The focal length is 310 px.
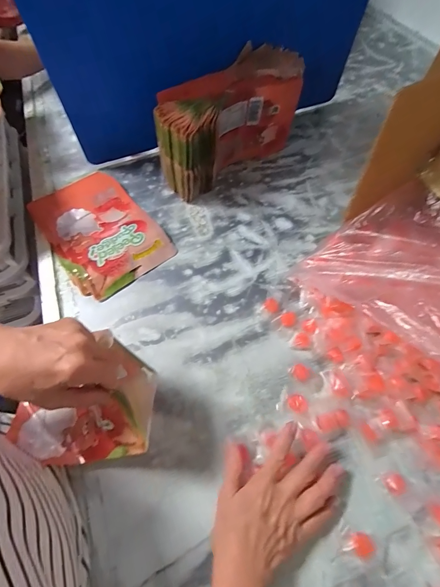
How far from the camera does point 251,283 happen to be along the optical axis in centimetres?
51.6

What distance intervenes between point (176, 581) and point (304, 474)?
175 mm

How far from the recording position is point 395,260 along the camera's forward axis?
408mm

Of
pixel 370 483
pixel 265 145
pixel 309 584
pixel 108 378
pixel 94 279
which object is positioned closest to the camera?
pixel 108 378

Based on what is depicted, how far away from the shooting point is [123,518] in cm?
37.2

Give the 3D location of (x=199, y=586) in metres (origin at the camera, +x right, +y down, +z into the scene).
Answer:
(-0.022, 0.304, 0.341)

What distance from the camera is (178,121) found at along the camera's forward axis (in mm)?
474

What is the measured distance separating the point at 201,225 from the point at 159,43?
0.28m

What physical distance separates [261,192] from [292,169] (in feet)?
0.30

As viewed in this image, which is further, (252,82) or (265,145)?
(265,145)

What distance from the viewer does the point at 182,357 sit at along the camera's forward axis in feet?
1.50

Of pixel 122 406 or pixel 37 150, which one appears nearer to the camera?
pixel 122 406

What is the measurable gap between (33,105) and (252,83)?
620mm

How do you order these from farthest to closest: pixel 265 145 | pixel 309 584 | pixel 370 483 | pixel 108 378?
pixel 265 145 → pixel 370 483 → pixel 309 584 → pixel 108 378

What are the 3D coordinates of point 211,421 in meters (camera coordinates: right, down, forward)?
(-0.013, 0.166, 0.418)

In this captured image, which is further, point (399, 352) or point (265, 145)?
point (265, 145)

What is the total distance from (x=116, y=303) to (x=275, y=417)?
0.29 metres

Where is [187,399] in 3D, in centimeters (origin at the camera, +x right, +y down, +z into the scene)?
(-4.4, 14.1, 42.5)

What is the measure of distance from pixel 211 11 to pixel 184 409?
0.49 metres

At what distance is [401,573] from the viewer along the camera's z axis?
351mm

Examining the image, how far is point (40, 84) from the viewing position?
819 mm

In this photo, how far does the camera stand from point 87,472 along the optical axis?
1.283 ft

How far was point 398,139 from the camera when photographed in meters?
0.34
